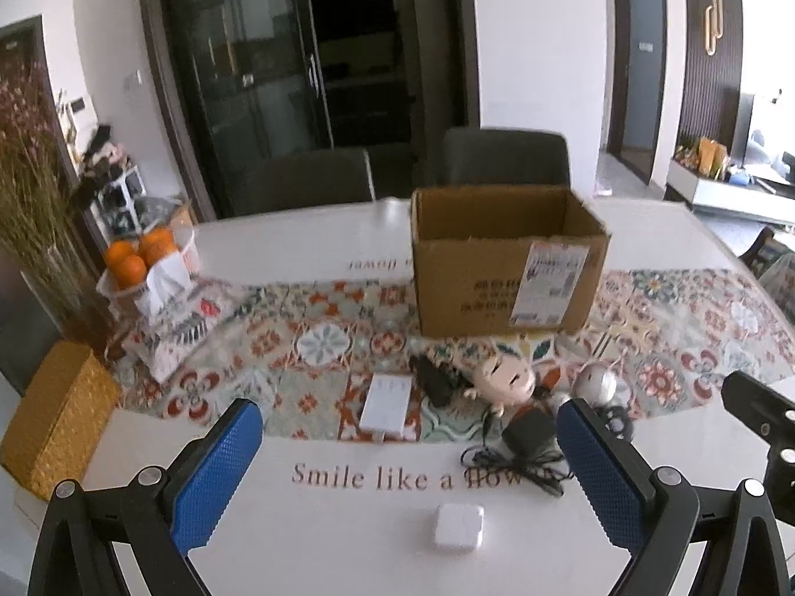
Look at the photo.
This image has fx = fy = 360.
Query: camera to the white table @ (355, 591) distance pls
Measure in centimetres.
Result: approximately 25 centimetres
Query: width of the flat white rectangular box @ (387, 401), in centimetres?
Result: approximately 5 centimetres
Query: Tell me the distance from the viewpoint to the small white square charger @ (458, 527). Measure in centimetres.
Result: approximately 27 centimetres
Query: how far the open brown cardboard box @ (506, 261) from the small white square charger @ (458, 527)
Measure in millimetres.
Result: approximately 283 millimetres
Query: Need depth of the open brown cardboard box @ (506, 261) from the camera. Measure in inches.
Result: approximately 15 inches
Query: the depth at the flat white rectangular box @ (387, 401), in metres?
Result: approximately 0.40 metres
